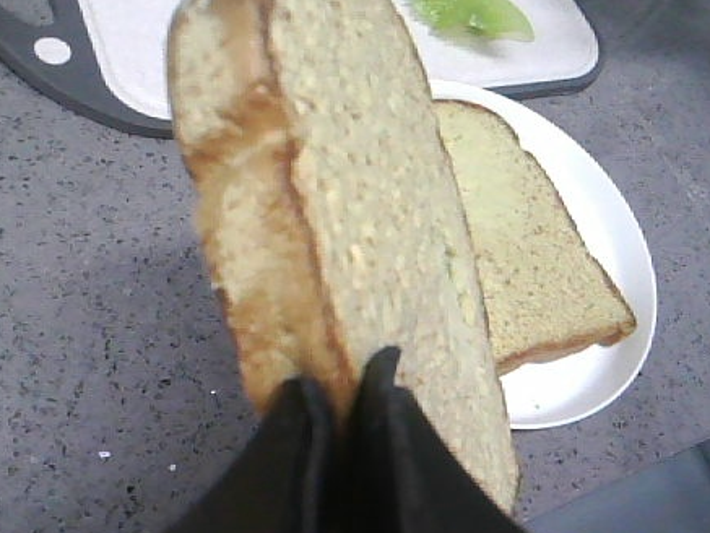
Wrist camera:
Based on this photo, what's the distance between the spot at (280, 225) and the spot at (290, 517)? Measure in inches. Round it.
2 inches

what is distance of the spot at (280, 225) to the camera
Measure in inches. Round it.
5 inches

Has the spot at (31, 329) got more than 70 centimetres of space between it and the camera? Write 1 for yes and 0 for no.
0

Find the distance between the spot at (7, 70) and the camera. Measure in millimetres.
346 millimetres

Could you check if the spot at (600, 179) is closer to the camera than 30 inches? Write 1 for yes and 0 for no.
1

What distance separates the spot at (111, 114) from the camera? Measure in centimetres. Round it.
35 centimetres

